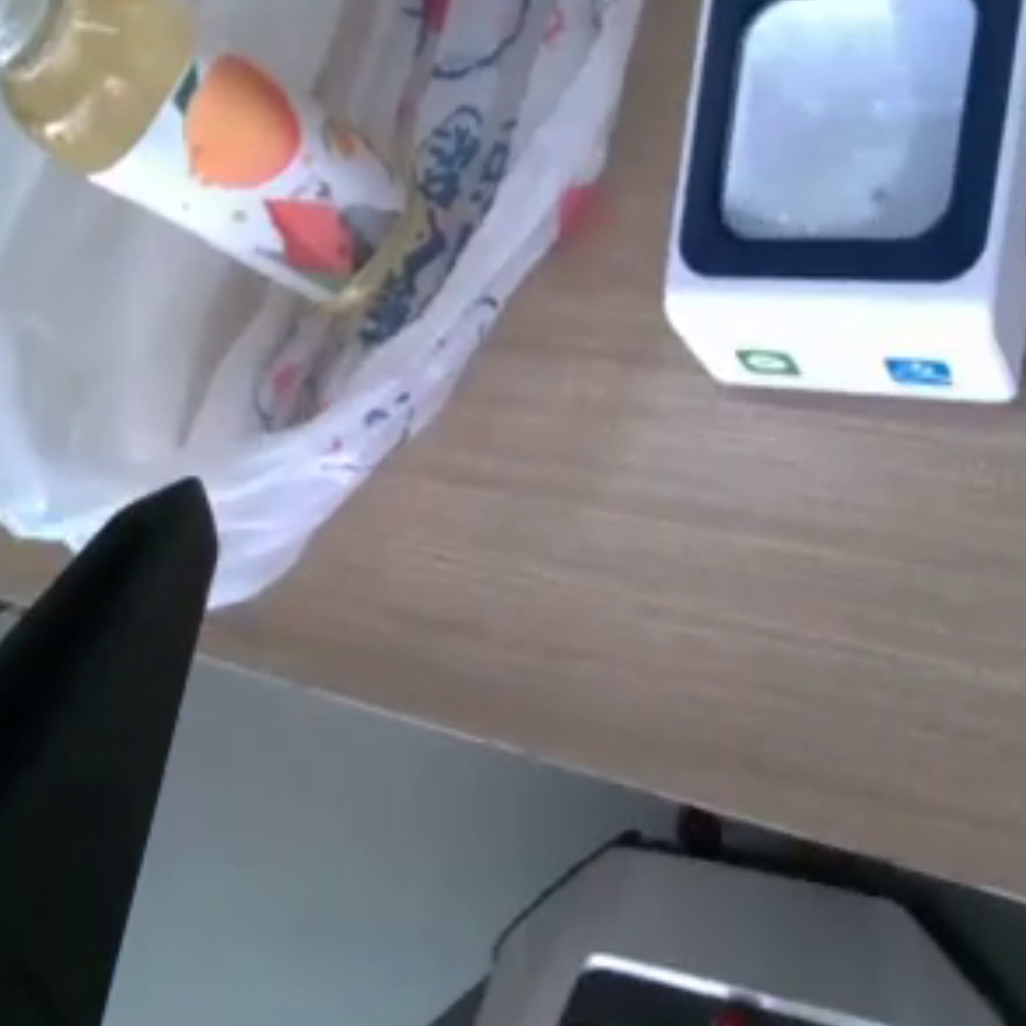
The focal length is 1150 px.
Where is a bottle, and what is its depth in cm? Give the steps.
Pixel: (152, 113)
Endpoints: (99, 183), (202, 47)
Size in the image = sqrt((202 - 99)**2 + (183 - 47)**2) = 171 px
Physical size ~ 5.2 cm
Distance from the camera = focal length * physical size / size in the image = 1150 * 5.2 / 171 = 35.0 cm
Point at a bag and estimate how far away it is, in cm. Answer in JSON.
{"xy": [134, 365], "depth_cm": 45.8}
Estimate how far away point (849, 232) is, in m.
0.305
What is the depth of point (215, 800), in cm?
141.3
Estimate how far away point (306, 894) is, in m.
1.324
